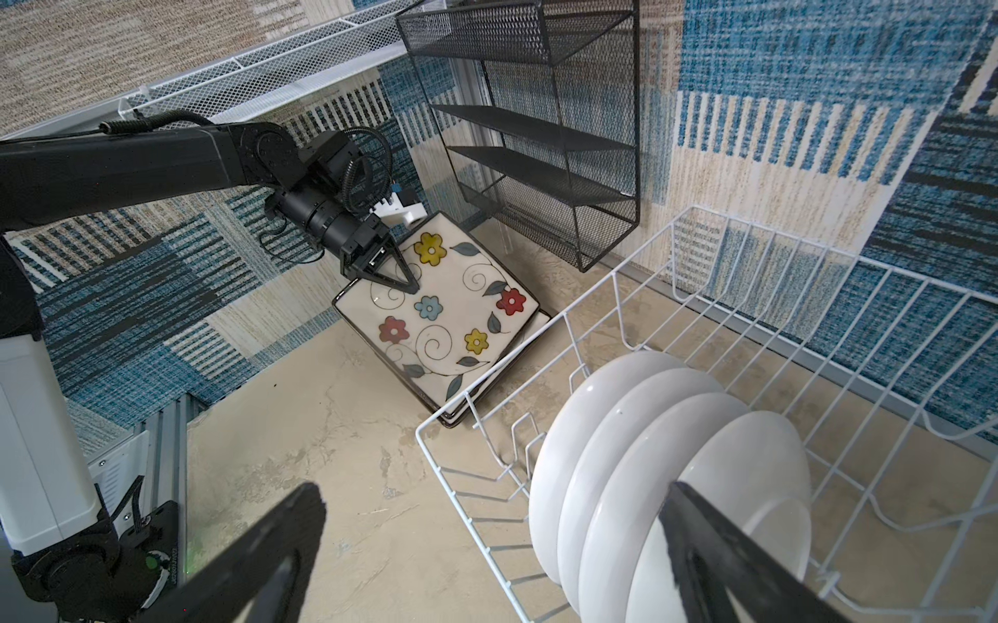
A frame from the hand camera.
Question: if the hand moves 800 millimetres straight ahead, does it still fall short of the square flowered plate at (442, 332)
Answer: no

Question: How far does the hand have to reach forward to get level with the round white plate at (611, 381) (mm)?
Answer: Around 139 millimetres forward.

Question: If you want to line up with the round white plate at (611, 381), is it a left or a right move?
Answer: right

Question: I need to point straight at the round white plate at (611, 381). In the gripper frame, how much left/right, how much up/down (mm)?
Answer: The in-plane displacement from the gripper axis to the round white plate at (611, 381) amounts to 87 millimetres to the right and 70 millimetres down.

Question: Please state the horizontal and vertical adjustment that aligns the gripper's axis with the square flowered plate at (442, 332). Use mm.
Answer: Go 70 millimetres to the left and 174 millimetres down.

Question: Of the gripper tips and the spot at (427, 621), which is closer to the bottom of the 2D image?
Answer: The spot at (427, 621) is closer to the bottom edge than the gripper tips.

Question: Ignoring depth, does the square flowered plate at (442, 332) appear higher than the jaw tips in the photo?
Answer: Yes.

